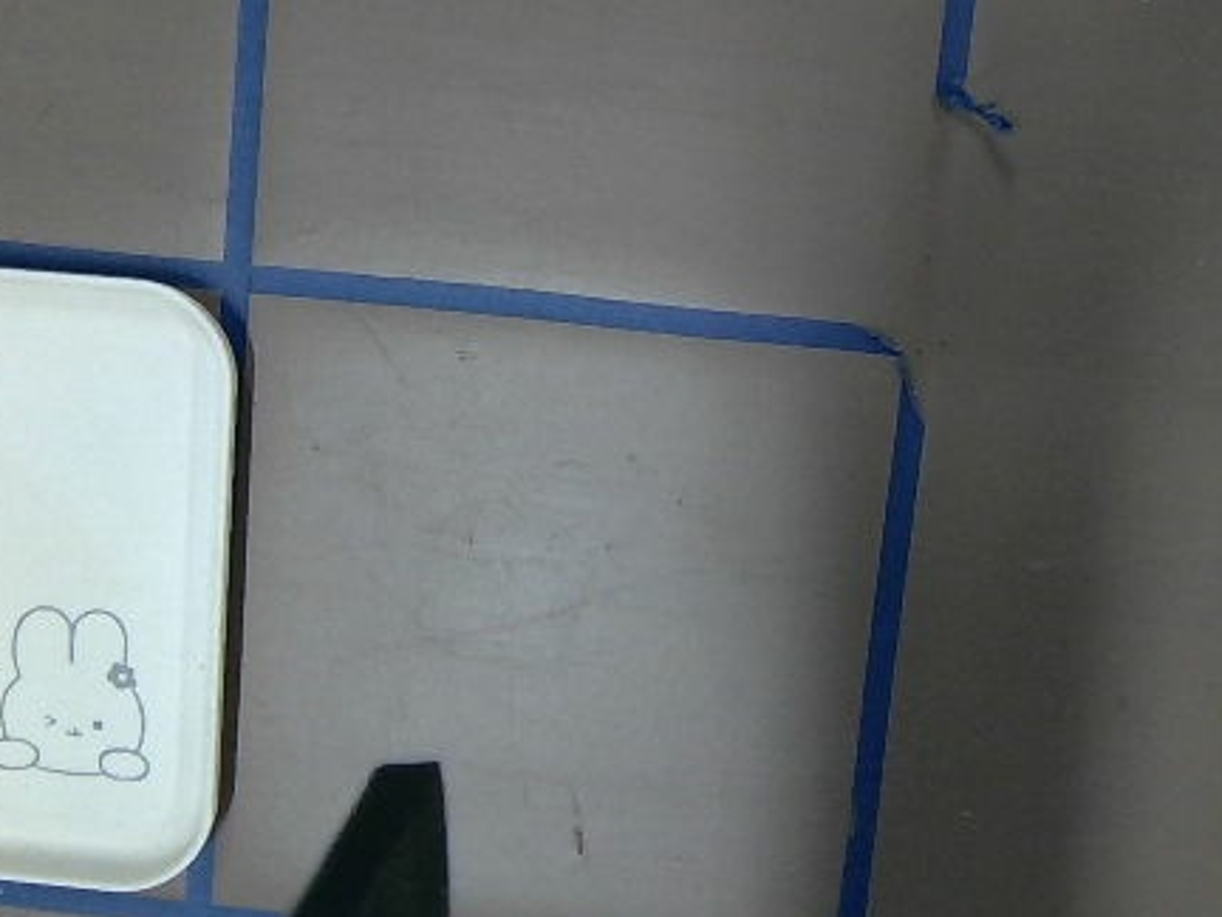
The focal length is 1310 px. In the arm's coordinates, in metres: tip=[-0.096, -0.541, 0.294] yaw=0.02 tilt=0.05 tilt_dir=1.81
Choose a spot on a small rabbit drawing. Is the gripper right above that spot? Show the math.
Small rabbit drawing: pixel (74, 720)
Going straight down, the gripper lands at: (809, 428)
Offset right in the image ≈ -0.270 m
Offset up in the image ≈ -0.103 m
Image right, in the arm's axes = (cos(yaw), sin(yaw)) = (cos(0.02), sin(0.02)) = (1.000, 0.020)
Image up, in the arm's axes = (-sin(yaw), cos(yaw)) = (-0.020, 1.000)
Move = offset right × image right + offset up × image up = -0.270 × (1.000, 0.020) + (-0.103) × (-0.020, 1.000) = (-0.268, -0.108) m
New position = tip + move = (-0.096, -0.541) + (-0.268, -0.108) = (-0.364, -0.649) m
Distance to move = √((-0.268)² + (-0.108)²) = 0.289 m
Lined up (within 0.02 m)? 0.289 ≥ 0.02, so no
